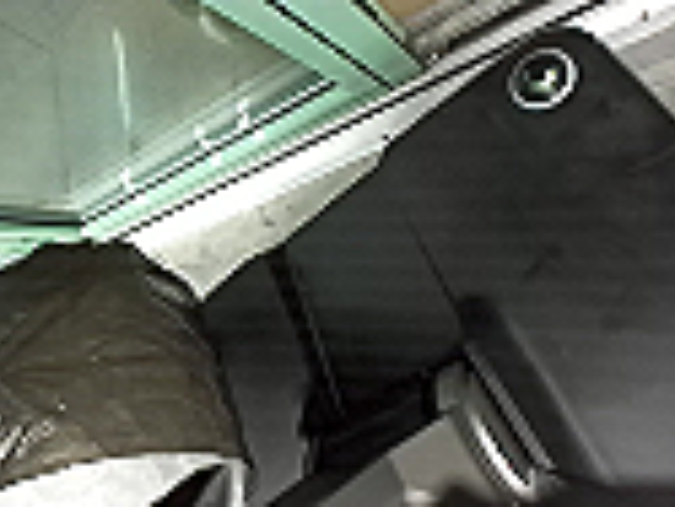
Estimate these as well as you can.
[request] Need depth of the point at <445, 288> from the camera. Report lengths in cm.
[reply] Depth: 46.5 cm.
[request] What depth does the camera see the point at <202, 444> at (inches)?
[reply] Somewhere near 15.7 in.
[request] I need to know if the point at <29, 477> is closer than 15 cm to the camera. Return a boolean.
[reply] False
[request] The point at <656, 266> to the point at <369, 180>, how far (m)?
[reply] Looks like 0.275 m.
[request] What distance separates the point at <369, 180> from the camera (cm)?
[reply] It's about 53.7 cm away.
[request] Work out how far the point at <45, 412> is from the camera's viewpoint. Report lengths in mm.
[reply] Somewhere near 355 mm.
